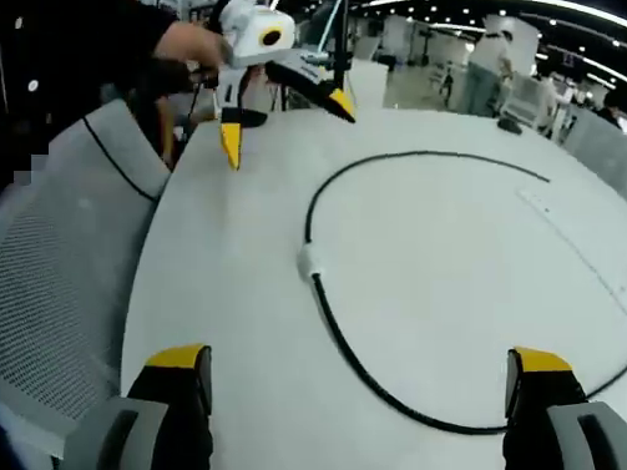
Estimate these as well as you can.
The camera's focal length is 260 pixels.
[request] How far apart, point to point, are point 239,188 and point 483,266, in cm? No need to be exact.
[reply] I get 32 cm.
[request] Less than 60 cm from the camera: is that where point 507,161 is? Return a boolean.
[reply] true
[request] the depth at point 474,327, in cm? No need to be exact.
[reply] It's 18 cm away.
